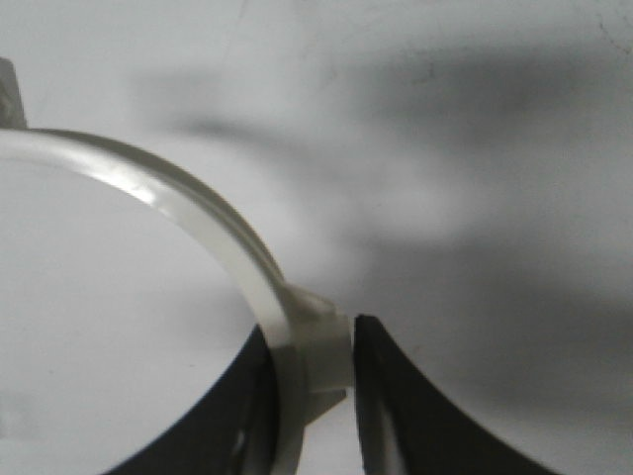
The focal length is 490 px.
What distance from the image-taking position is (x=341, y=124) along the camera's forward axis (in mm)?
158

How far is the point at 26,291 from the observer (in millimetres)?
180

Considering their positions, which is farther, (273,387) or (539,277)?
(539,277)

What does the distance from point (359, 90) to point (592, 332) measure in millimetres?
110

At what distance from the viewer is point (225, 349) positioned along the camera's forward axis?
17.8cm

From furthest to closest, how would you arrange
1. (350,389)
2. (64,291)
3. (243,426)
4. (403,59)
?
(64,291) → (403,59) → (350,389) → (243,426)

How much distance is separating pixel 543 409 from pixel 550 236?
0.061 meters

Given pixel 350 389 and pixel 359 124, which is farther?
pixel 359 124

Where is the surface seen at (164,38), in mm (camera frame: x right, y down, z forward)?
(-48, -60, 158)

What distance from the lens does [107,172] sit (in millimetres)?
94

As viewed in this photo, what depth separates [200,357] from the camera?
179 millimetres

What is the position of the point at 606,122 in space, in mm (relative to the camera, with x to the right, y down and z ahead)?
(89, -32, 149)

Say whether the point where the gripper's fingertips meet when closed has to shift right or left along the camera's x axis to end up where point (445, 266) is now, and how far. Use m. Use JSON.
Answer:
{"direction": "right", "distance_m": 0.041}

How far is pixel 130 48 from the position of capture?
6.28 inches

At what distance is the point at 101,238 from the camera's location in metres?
0.173

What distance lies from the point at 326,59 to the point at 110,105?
2.91 inches

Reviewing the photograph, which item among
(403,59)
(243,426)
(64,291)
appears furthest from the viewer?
(64,291)

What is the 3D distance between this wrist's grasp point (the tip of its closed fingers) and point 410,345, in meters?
0.063

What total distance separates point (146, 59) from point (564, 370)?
0.568 feet

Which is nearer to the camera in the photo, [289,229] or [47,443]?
[289,229]

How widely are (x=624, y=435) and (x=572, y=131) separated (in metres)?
0.106

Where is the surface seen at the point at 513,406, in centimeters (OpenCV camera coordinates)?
(7.0, 6.3, 17.1)

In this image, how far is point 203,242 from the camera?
0.097 meters

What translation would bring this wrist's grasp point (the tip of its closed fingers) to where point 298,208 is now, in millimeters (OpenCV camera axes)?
(-8, -38, 48)

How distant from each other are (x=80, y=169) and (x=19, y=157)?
13 millimetres

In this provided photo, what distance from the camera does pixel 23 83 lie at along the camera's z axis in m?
0.166

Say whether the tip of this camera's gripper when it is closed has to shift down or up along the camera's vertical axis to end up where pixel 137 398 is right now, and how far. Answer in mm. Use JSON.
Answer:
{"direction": "down", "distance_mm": 33}
